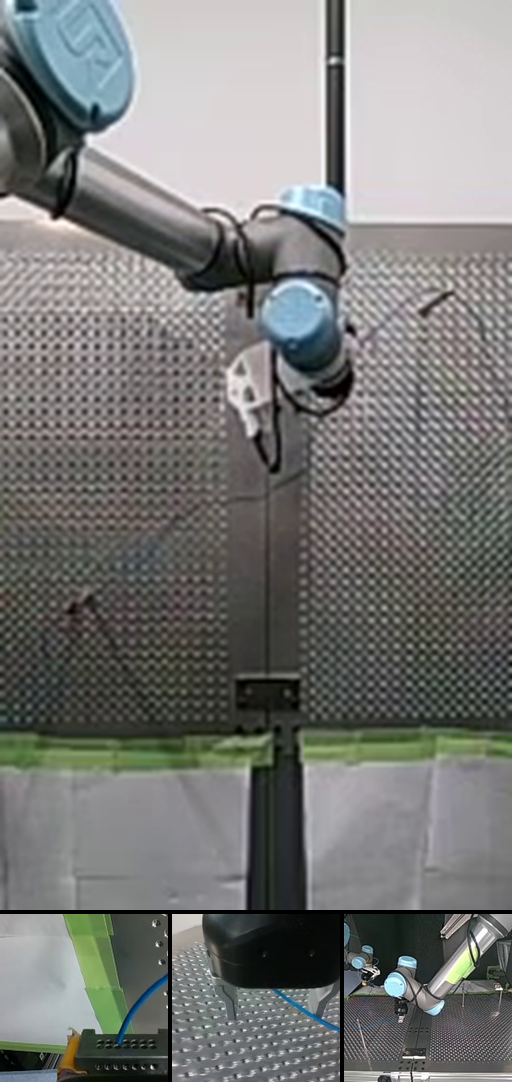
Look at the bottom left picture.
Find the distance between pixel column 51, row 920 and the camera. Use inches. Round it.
I'd estimate 11in.
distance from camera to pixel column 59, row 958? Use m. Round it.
0.30m, roughly.
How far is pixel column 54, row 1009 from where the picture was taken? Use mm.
Maybe 370mm.
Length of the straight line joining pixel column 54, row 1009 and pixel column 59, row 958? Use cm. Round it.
roughly 9cm
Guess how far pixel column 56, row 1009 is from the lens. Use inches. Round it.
15in or so.
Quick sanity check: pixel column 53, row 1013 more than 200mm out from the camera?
yes
